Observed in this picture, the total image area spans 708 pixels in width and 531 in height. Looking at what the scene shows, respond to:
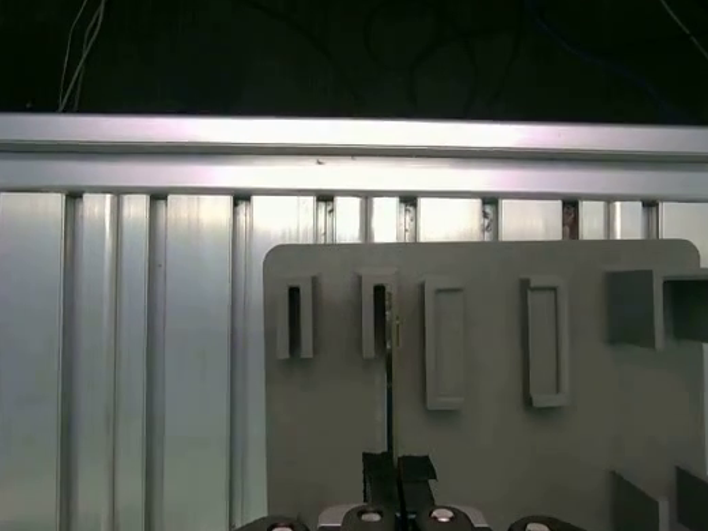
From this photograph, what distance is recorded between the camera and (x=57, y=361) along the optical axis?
10.05 inches

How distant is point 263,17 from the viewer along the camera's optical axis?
1.098m

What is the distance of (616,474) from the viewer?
0.245m

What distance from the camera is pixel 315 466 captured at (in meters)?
0.247

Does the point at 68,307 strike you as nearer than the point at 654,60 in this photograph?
Yes

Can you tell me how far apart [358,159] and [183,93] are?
94.9 centimetres

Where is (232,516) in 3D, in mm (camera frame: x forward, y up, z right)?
(255, -120, -58)

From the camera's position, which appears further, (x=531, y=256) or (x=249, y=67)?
(x=249, y=67)

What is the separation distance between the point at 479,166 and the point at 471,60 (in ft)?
3.065

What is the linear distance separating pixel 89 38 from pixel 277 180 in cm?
106.4

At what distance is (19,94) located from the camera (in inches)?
42.94

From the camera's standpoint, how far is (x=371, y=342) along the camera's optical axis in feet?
0.771

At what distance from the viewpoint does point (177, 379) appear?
0.256 m

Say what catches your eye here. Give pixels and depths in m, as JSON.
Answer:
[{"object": "table", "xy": [104, 343], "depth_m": 0.257}, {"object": "plate", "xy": [499, 439], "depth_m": 0.248}]

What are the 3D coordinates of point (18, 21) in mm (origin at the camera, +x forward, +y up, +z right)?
(1100, 499, -685)

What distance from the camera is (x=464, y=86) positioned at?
109.8cm

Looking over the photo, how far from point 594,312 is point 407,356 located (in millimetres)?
90
